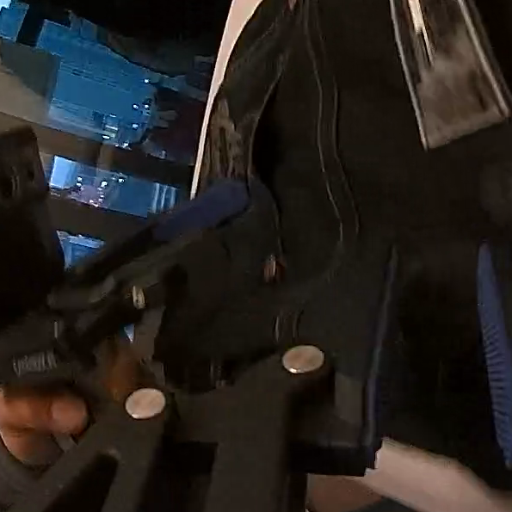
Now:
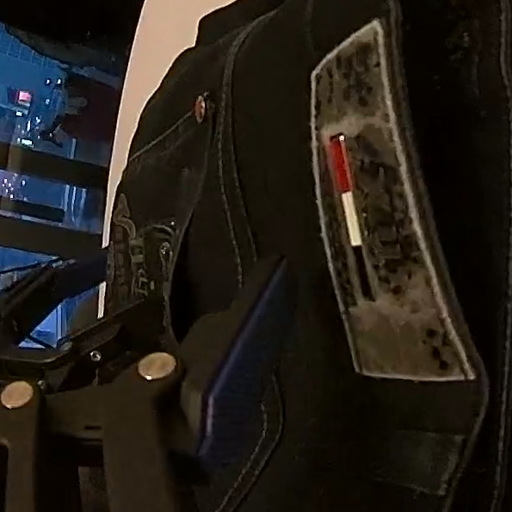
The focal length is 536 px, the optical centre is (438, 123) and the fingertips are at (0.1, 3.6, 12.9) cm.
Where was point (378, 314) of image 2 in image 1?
[437, 79]
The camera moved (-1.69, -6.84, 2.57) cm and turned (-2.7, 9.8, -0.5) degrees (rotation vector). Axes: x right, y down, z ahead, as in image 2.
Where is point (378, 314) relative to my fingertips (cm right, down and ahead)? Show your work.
Same point in image 1: (437, 79)
Lens distortion: small
Without the rotation = (437, 79) rotated by (2.7, -9.8, 0.5) degrees = (345, 52)
Disparity in y = 52 − 314 = -262 px
Pixels from centre = 52 − 123 = -71 px
Depth = (focal length × move down − pixels from centre × move ahead) ÷ disparity = (536 × (-6.84) − (-71) × 2.57) ÷ (-262) = (-3666.24 − (-182.47)) ÷ (-262) = -3483.77 ÷ (-262) = 13.3 cm
Right of the camera ≈ -1.6 cm
Down from the camera ≈ 5.0 cm
From the fingertips = (right, down, depth) − fingertips = (-1.6, 5.0, 13.3) − (0.1, 3.6, 12.9) = (-1.7, 1.4, 0.4) cm
Between the fingers? maybe
